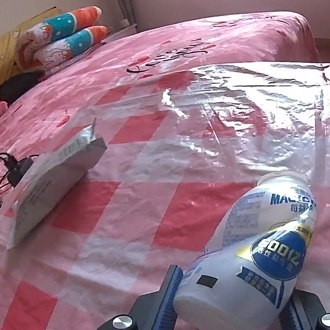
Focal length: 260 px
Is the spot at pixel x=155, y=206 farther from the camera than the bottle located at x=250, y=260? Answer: Yes.
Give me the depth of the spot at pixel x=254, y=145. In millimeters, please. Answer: The estimated depth of the spot at pixel x=254, y=145 from the camera is 199 mm.
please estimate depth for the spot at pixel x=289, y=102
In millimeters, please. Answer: The camera is separated from the spot at pixel x=289, y=102 by 232 mm.
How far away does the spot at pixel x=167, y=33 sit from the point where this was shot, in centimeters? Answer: The distance between the lens and the spot at pixel x=167, y=33 is 135.8 cm.
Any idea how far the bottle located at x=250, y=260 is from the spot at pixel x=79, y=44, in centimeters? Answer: Straight-line distance, the bottle located at x=250, y=260 to the spot at pixel x=79, y=44: 214.7 cm.
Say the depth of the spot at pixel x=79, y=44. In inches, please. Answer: In this image, the depth of the spot at pixel x=79, y=44 is roughly 72.5 in.
